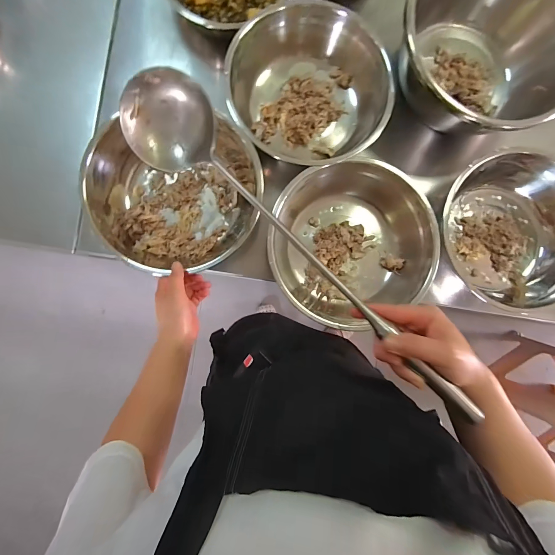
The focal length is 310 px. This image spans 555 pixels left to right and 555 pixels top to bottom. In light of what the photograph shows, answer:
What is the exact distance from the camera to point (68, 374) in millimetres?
1863

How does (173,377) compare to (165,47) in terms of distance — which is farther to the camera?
(165,47)

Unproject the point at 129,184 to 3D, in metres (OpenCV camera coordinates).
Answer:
(-0.258, -0.161, 0.533)

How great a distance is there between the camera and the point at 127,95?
314 mm

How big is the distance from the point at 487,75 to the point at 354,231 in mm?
401

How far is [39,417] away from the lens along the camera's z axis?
1.714m

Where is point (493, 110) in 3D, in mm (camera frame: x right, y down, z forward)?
(408, -315, 577)

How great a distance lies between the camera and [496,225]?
56.3 centimetres

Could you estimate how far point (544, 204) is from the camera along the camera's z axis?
1.813ft

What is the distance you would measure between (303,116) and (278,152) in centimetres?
7.7

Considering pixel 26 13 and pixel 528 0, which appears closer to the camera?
pixel 528 0

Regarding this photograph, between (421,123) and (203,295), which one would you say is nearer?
(203,295)

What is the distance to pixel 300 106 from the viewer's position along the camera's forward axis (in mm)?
534

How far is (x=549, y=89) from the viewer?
1.737 ft

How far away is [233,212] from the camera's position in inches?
21.63

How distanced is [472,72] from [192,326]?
66.2cm

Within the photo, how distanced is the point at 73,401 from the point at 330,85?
2164mm

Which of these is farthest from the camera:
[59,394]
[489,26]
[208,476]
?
[59,394]

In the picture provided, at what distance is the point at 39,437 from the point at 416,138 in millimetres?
2206

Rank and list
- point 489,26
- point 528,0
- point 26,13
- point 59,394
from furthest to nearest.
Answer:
point 59,394 → point 26,13 → point 489,26 → point 528,0

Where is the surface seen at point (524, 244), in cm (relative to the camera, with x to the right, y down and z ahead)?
(47.2, -6.2, 58.4)

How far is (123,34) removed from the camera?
0.548 metres

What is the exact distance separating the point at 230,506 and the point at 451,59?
763mm
